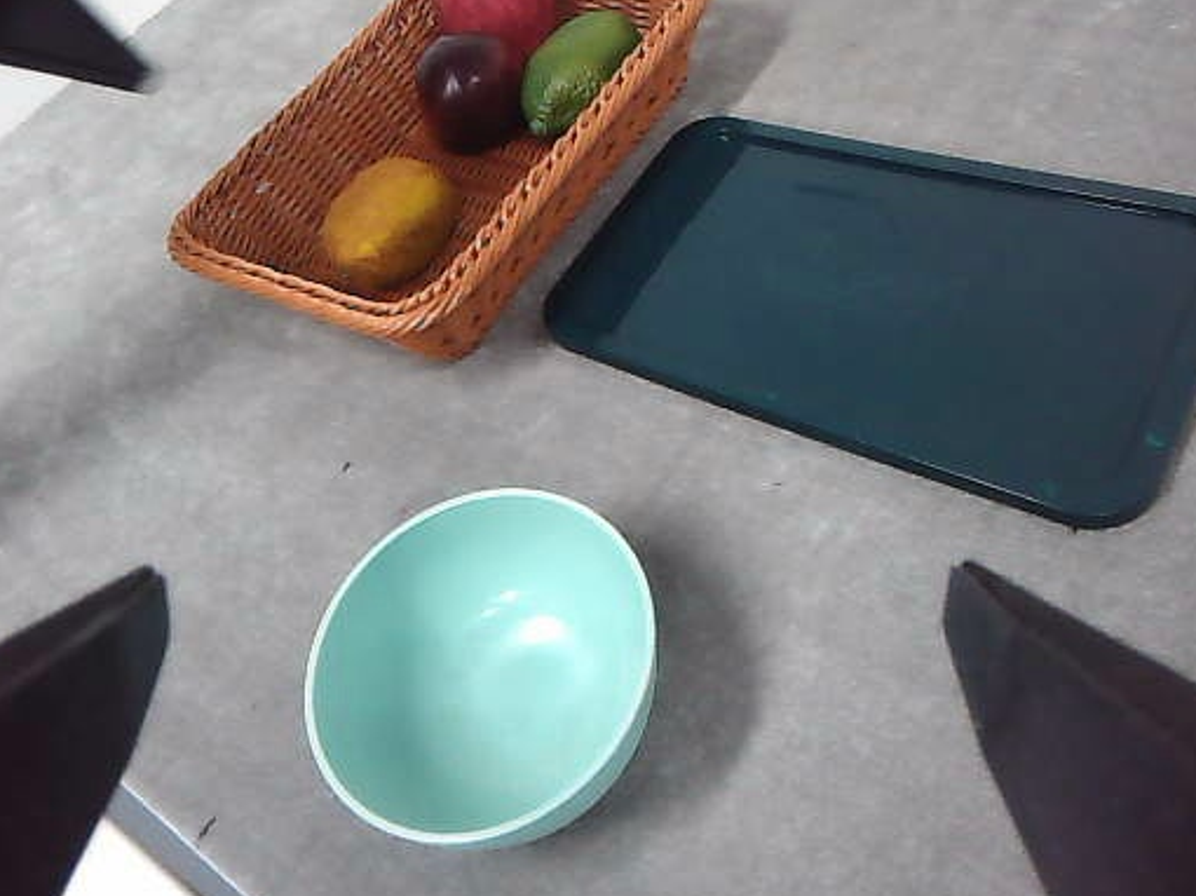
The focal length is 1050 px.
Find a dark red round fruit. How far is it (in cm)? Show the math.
Location: (467, 85)
Endpoints: (469, 34), (469, 153)
Size in pixels = 153 - 34 = 119 px
Real size ≈ 6.2 cm
Depth = focal length * real size / size in pixels = 1050 * 6.2 / 119 = 54.7 cm
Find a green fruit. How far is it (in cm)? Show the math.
Location: (578, 66)
Endpoints: (524, 115), (625, 14)
Size in pixels = sqrt((625 - 524)^2 + (115 - 14)^2) = 143 px
Real size ≈ 7.5 cm
Depth = focal length * real size / size in pixels = 1050 * 7.5 / 143 = 55.1 cm
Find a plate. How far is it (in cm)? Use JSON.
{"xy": [915, 310], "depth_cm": 44.4}
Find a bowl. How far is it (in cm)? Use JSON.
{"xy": [481, 667], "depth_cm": 38.8}
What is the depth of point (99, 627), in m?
0.107
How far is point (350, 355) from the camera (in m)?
0.530
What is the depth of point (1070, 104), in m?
0.500
